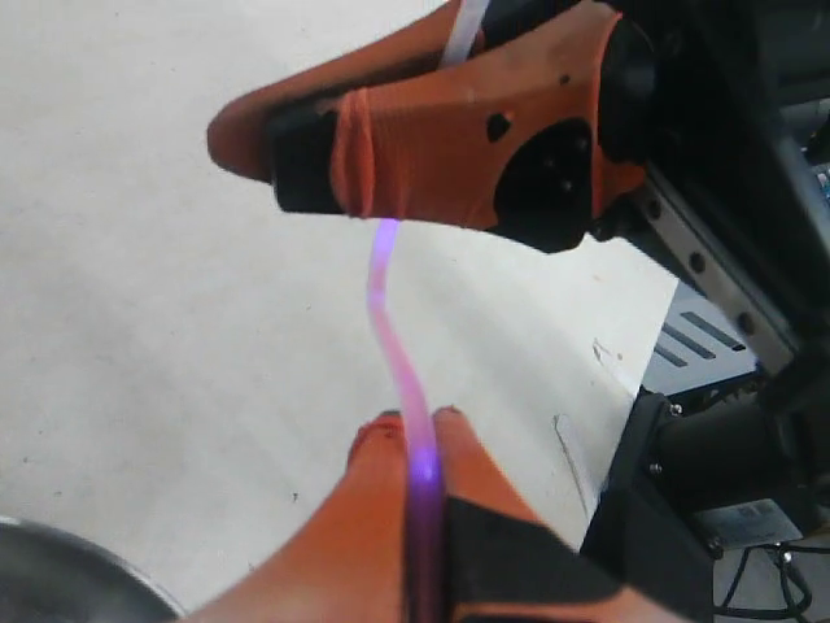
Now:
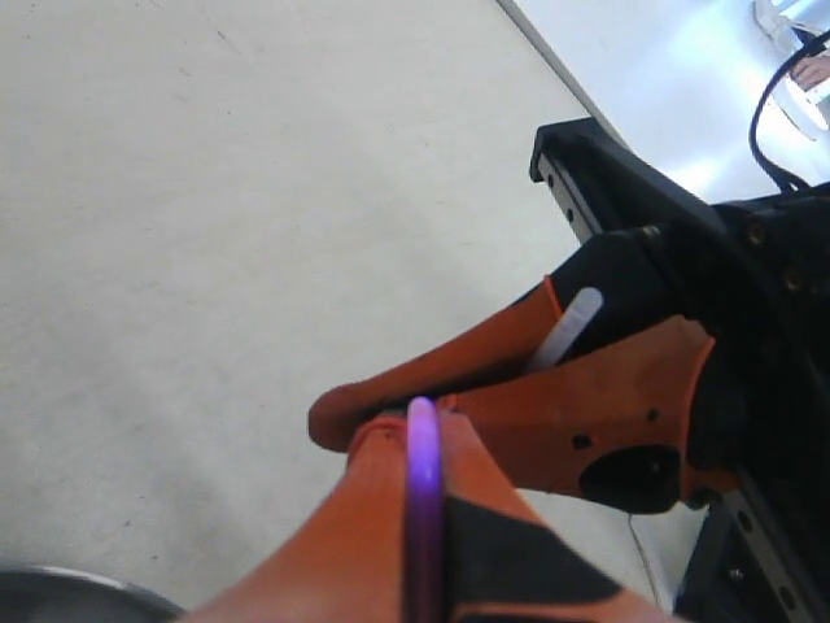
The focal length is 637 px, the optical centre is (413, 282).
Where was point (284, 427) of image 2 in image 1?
[198, 354]
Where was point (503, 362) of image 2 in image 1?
moved
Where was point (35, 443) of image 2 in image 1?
out of view
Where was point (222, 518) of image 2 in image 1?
[133, 449]
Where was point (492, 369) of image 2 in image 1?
moved
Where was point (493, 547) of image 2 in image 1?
on the gripper
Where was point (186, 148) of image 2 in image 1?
[66, 55]
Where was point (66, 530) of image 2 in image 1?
out of view
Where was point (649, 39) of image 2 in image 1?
out of view
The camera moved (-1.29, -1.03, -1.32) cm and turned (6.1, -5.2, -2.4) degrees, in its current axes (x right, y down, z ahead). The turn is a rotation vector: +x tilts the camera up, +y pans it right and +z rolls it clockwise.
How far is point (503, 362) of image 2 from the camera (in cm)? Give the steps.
Match in image 1: it moved, so can't triangulate
Estimated depth: about 16.5 cm
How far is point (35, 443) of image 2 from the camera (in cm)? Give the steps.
Match in image 1: out of view, so can't triangulate
Estimated depth: about 27.6 cm
